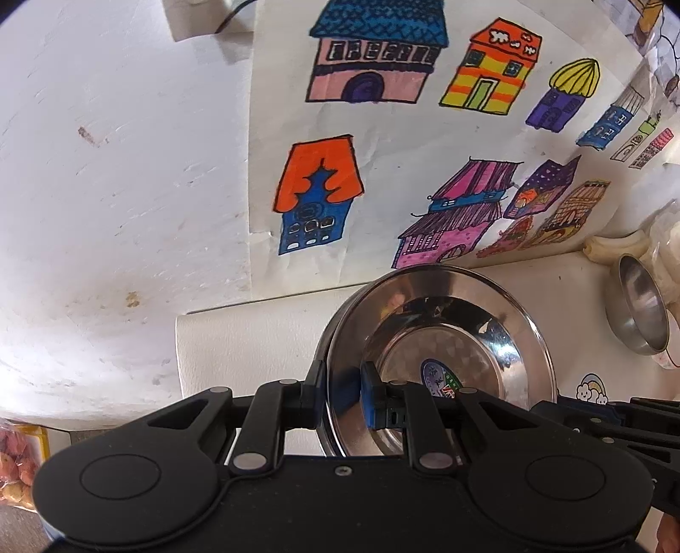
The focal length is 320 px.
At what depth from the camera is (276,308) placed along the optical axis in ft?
0.723

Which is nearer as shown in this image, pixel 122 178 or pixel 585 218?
pixel 122 178

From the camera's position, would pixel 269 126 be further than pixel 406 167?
No

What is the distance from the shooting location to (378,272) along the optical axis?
23.3cm

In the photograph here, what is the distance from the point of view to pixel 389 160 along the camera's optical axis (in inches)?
5.34

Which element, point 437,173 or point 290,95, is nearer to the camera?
point 290,95

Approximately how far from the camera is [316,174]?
0.132 m

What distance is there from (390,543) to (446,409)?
57 mm

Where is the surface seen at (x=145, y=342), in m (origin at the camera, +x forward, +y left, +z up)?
(0.231, 0.168, -0.042)

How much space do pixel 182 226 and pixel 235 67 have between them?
8.2cm

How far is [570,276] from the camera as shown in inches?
11.36

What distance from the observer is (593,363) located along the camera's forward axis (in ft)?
0.817

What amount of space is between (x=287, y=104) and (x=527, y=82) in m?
0.107

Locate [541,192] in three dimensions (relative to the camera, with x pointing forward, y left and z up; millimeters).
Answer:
(189, -144, 72)

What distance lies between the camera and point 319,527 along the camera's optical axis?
0.043 metres

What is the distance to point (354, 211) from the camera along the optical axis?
0.538ft

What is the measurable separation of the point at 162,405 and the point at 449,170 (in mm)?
553

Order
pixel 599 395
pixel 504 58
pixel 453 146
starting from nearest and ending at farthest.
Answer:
pixel 504 58
pixel 453 146
pixel 599 395

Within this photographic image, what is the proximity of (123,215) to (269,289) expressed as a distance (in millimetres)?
113

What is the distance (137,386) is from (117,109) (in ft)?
1.250

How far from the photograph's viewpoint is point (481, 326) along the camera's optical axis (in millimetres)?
177

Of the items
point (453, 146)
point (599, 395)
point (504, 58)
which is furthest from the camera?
point (599, 395)

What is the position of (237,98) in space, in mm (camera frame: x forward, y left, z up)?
(88, 35, 65)
